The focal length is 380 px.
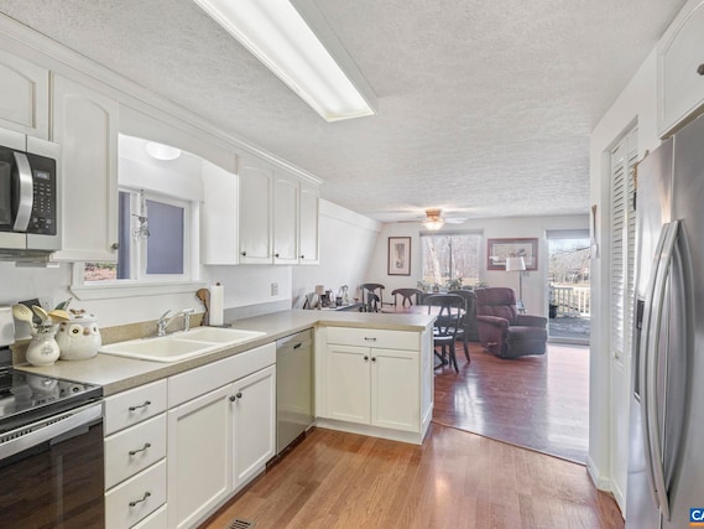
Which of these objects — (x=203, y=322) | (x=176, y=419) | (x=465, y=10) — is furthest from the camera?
(x=203, y=322)

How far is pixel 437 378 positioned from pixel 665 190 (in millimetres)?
3770

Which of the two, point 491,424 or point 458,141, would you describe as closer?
point 458,141

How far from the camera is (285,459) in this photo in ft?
8.47

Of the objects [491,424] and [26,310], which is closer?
[26,310]

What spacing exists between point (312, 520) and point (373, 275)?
238 inches

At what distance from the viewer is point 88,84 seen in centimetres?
165

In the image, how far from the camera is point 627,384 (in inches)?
75.8

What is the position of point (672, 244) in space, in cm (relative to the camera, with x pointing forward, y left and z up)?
(100, -81, 5)

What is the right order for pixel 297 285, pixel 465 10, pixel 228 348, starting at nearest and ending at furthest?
pixel 465 10, pixel 228 348, pixel 297 285

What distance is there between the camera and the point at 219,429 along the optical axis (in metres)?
1.94

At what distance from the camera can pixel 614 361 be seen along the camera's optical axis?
2.22 meters

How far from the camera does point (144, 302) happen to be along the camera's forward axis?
7.22ft

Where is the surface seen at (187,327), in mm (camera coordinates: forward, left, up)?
(2403, 1054, -404)

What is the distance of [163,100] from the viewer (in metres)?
2.02

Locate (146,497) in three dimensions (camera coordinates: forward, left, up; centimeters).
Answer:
(152, 84, -95)

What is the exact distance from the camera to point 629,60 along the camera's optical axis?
169 cm

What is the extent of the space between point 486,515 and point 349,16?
242 centimetres

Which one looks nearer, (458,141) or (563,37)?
(563,37)

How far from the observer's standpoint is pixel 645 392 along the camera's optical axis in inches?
42.9

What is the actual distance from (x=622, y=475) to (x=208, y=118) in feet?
9.95

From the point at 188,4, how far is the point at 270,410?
2119mm

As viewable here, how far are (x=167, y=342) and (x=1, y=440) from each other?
4.04ft
